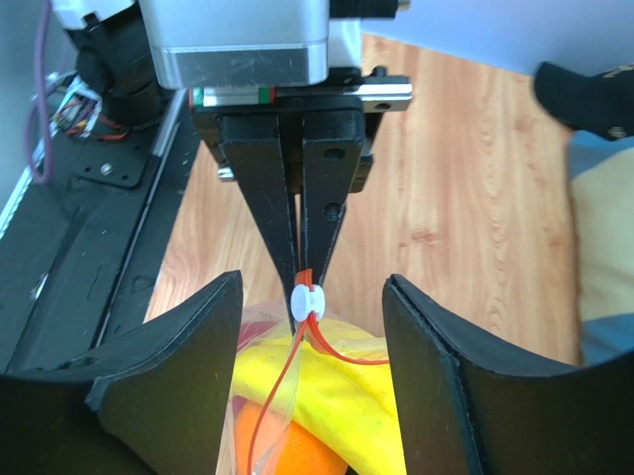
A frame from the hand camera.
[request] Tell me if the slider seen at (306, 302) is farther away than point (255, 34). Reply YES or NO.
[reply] YES
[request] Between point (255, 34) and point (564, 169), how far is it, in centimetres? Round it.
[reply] ~62 cm
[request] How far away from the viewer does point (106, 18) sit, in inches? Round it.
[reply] ~14 in
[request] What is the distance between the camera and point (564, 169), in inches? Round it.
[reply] ~24 in
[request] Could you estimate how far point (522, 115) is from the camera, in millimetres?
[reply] ~627 mm
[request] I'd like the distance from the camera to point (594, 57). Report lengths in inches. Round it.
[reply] ~26 in
